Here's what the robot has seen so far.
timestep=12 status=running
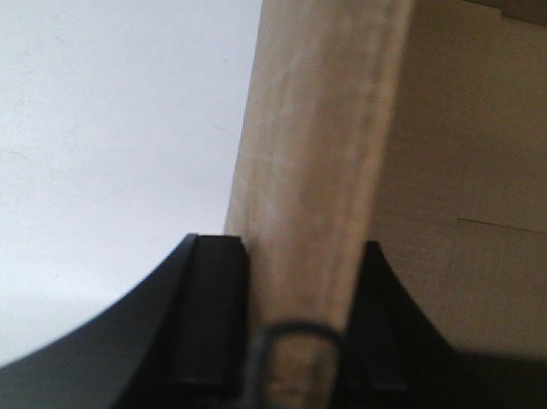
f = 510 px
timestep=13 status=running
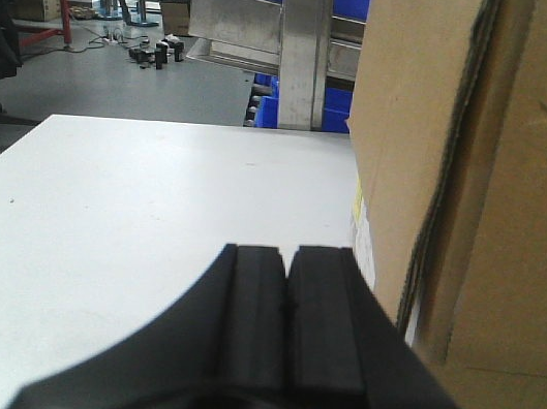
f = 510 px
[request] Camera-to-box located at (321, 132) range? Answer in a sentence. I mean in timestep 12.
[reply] The z-distance from the camera to the box located at (321, 132) is 69 millimetres.
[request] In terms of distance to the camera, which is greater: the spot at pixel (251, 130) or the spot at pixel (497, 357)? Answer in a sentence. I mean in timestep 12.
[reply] Ranking the spot at pixel (251, 130) and the spot at pixel (497, 357) by depth, the farther comes out as the spot at pixel (497, 357).
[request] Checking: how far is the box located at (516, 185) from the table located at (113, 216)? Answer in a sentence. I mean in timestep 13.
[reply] The straight-line distance between the box located at (516, 185) and the table located at (113, 216) is 413 millimetres.
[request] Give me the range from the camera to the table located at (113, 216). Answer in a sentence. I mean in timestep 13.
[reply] The table located at (113, 216) is at a depth of 497 millimetres.
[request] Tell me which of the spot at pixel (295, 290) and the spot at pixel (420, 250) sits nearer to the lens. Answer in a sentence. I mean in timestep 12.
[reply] The nearer to the camera, of the spot at pixel (295, 290) and the spot at pixel (420, 250), is the spot at pixel (295, 290).
